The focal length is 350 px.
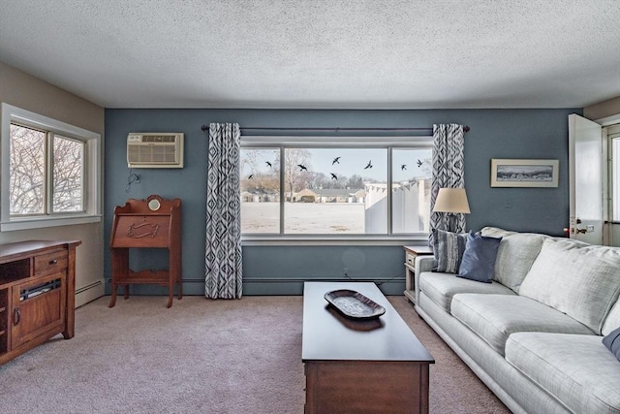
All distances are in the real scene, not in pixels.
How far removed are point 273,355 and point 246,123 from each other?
110 inches

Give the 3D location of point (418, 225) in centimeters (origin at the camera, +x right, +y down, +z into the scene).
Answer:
(141, 24, 450)

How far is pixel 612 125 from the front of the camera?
402 cm

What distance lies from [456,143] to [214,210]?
3063mm

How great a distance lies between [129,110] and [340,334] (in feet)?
12.9

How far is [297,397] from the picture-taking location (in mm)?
2111

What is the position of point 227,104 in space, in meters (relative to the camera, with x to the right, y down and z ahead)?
(-0.99, -1.23, 4.17)

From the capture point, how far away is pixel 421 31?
2406 millimetres

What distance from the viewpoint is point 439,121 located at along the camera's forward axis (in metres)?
4.37

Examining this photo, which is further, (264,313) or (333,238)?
(333,238)

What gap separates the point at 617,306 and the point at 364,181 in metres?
2.90

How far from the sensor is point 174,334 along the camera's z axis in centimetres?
312

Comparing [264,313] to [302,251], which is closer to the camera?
[264,313]

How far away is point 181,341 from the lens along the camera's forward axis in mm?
2953

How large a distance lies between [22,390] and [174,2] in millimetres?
2599

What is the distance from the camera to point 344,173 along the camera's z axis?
4.50m

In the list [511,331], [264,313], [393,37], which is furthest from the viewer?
[264,313]

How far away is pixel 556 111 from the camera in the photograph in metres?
4.36

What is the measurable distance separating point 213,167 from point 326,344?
2960 millimetres

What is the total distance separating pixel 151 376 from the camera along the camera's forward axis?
2.38 meters

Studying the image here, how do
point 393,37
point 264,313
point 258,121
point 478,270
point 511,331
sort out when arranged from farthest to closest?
point 258,121, point 264,313, point 478,270, point 393,37, point 511,331

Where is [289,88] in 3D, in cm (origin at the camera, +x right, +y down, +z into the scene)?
(-22, -123, 362)

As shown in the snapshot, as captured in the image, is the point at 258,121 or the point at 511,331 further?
the point at 258,121
